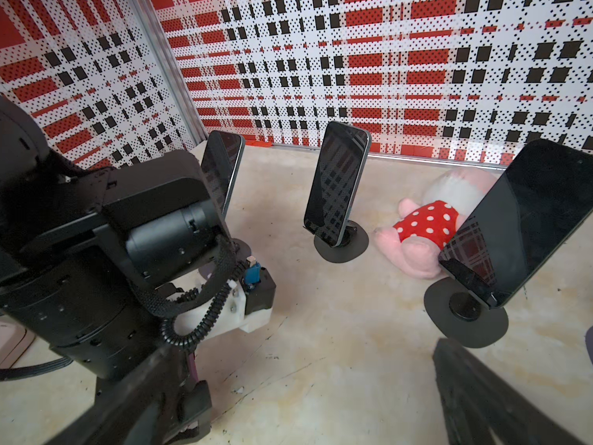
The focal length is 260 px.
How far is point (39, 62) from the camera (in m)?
0.505
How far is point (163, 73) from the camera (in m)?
0.710
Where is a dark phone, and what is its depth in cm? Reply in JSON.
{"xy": [225, 144], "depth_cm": 37.6}
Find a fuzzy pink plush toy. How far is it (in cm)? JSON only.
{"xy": [411, 242], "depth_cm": 29.8}
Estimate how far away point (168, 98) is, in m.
0.743
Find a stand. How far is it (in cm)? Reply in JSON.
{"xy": [471, 323], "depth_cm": 29.6}
